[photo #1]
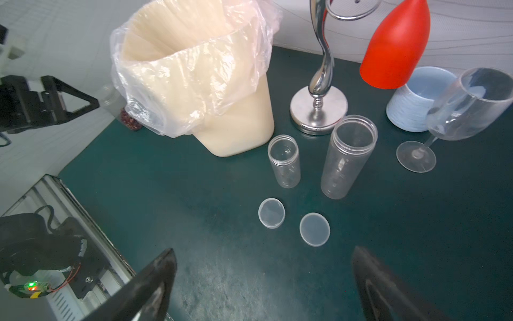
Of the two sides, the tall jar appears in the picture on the right.
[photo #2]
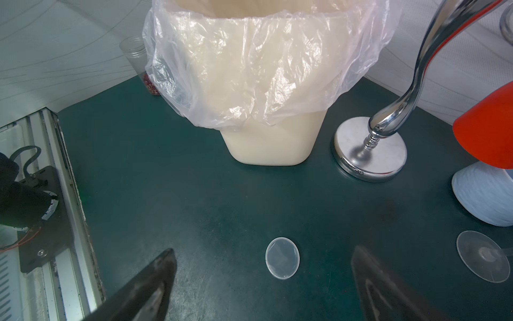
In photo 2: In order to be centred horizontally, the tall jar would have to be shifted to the right.
